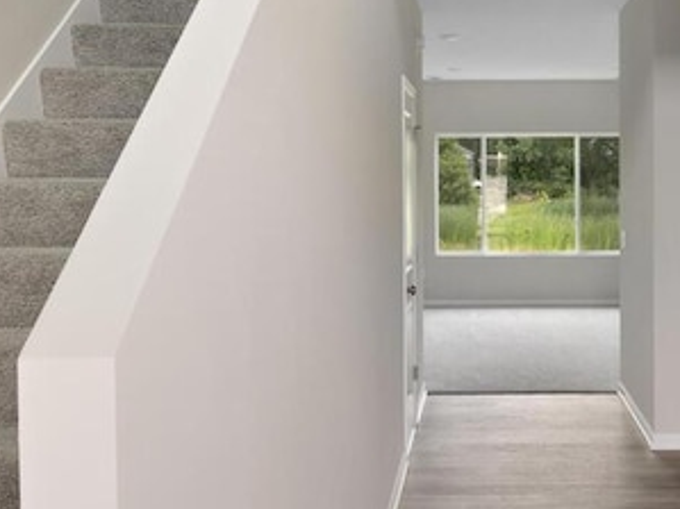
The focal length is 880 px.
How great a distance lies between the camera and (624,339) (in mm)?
5437

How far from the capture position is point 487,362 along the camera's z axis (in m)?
6.96

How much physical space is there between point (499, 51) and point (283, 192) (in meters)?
6.06

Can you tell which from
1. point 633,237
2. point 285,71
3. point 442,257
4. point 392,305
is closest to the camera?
point 285,71

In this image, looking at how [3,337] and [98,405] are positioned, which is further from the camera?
[3,337]

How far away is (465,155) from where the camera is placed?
1069 cm

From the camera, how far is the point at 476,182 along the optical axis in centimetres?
1071

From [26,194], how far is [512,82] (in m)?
8.56

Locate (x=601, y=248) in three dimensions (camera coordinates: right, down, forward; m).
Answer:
(3.22, -0.07, 10.50)

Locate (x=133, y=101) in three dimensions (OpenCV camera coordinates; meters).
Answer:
(-0.63, -0.48, 2.88)

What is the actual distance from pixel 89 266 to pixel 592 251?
10076mm

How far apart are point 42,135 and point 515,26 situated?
407cm

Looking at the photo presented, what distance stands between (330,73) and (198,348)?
118 cm

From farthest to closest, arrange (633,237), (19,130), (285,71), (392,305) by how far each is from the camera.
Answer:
1. (633,237)
2. (392,305)
3. (19,130)
4. (285,71)

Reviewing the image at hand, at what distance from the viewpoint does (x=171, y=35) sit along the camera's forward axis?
312cm

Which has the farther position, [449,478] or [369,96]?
[449,478]

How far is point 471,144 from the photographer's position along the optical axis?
10685mm

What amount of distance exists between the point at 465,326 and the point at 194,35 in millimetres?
7829

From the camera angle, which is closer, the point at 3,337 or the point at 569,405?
the point at 3,337

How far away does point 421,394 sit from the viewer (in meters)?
5.41

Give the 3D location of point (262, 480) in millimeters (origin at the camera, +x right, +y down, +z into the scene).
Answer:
(-123, 377, 1516)

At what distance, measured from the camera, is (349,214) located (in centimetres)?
256

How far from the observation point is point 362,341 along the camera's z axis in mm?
2833
